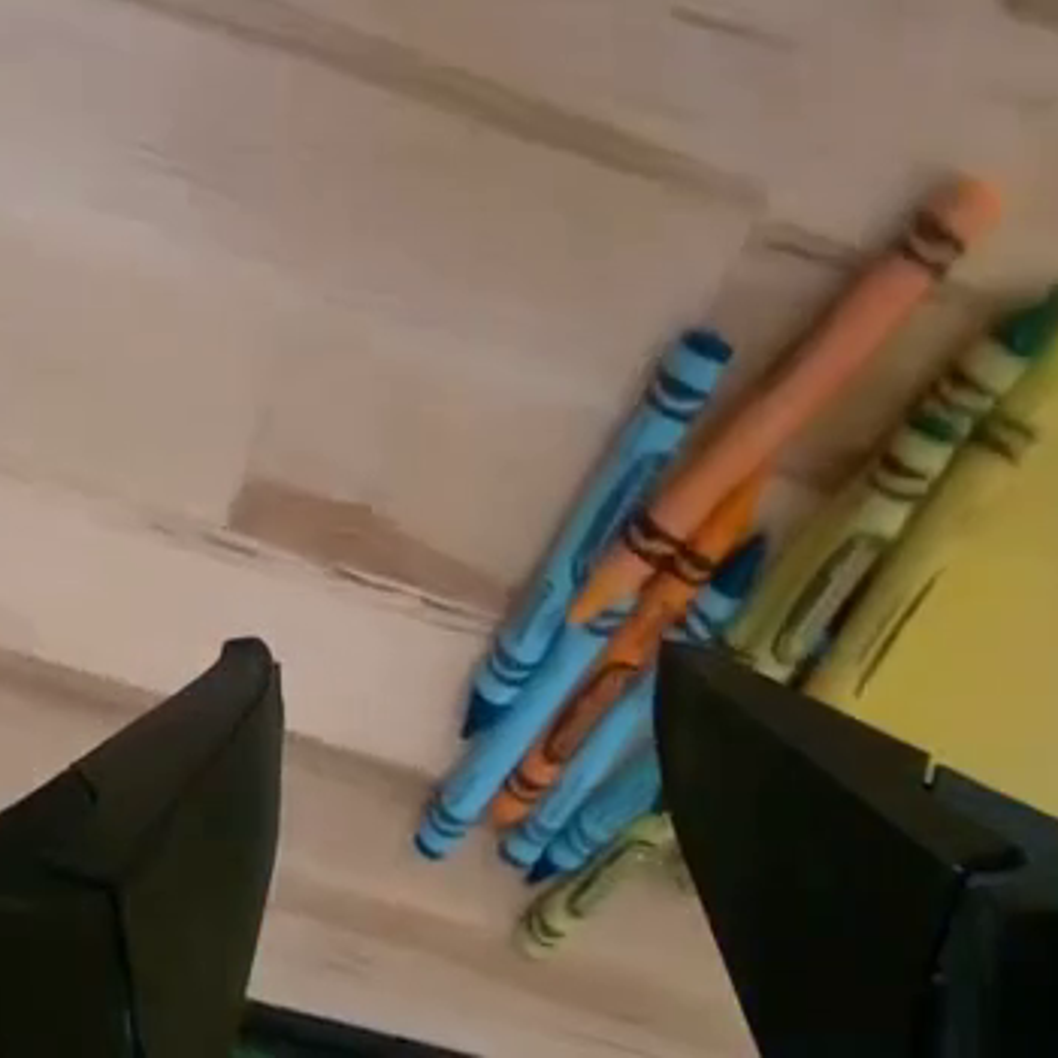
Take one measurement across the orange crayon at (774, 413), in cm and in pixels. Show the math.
Actual size ≈ 9.6 cm
Opposite edges: (579, 621), (989, 186)
Apparent size = √((989 - 579)² + (621 - 186)²) = 598 px
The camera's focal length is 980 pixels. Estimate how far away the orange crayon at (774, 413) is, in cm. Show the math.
Distance from the camera = focal length × actual size / apparent size = 980 × 9.6 / 598 = 15.7 cm
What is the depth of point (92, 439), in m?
0.177
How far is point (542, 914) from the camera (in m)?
0.234
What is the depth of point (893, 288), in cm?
15.4
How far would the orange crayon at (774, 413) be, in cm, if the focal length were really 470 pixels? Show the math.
Distance from the camera = focal length × actual size / apparent size = 470 × 9.6 / 598 = 7.5 cm
